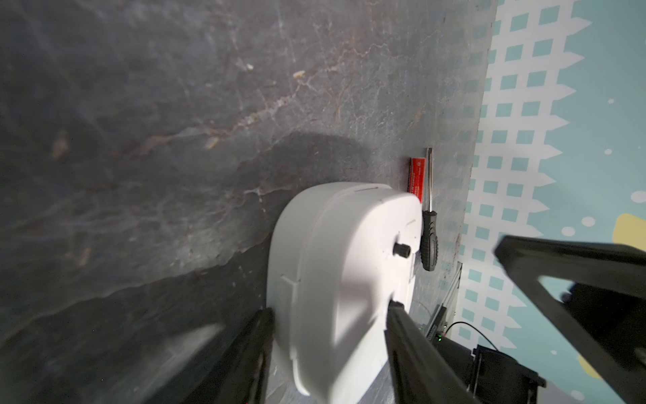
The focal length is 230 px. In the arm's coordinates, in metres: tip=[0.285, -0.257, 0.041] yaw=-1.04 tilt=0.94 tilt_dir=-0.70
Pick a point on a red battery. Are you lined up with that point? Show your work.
Red battery: pixel (417, 175)
Going straight down, the gripper lands at: (326, 324)
Error right in the picture ~ 0.154 m
Error up in the picture ~ 0.044 m
Picture right, in the arm's axes = (cos(yaw), sin(yaw)) = (cos(-1.04), sin(-1.04)) = (0.506, -0.862)
Picture up, in the arm's axes = (-sin(yaw), cos(yaw)) = (0.862, 0.506)
Move = error right * picture right + error up * picture up = 0.154 * (0.506, -0.862) + 0.044 * (0.862, 0.506) = (0.116, -0.110) m
Goal = tip + move = (0.285, -0.257) + (0.116, -0.110) = (0.401, -0.367) m
Distance to move = sqrt(0.116**2 + (-0.110)**2) = 0.160 m
Lined up (within 0.02 m)? 0.160 >= 0.02, so no
